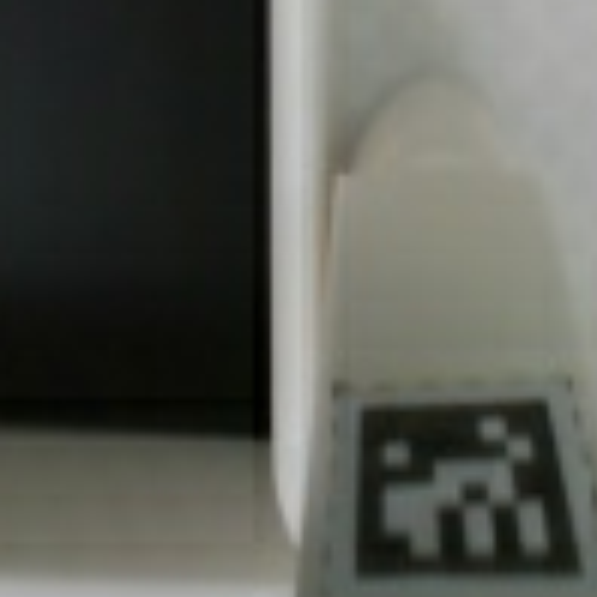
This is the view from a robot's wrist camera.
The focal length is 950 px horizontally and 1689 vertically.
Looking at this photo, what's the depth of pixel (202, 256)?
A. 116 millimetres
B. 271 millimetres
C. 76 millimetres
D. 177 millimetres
D
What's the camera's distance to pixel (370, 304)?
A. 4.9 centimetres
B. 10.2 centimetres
B
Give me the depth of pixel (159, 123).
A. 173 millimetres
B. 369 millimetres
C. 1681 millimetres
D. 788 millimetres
A
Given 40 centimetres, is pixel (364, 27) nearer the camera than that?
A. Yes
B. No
A
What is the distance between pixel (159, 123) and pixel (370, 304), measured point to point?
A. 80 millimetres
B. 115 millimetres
A
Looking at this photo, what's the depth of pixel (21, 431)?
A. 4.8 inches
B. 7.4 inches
B
